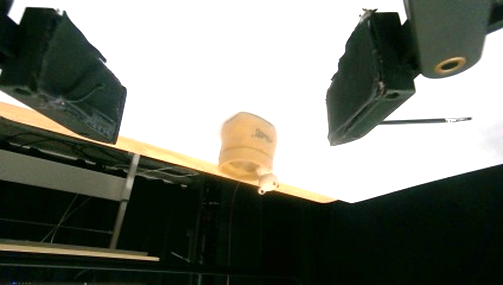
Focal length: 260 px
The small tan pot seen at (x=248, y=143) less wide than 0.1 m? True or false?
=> true
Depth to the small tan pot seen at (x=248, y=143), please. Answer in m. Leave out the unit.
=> 0.342
